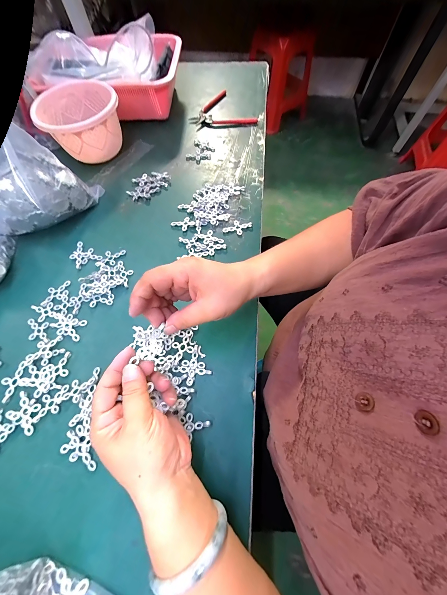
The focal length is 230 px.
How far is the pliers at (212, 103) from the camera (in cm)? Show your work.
Edges: (188, 119), (258, 119)
Real size across the view ≈ 15.9 cm
Size in the image = 258 - 188 = 70 px
Depth = focal length · real size / size in the image = 230 · 15.9 / 70 = 52.2 cm
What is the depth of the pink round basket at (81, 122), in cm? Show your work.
Edges: (31, 120), (119, 120)
Real size across the view ≈ 17.0 cm
Size in the image = 119 - 31 = 88 px
Depth = focal length · real size / size in the image = 230 · 17.0 / 88 = 44.4 cm
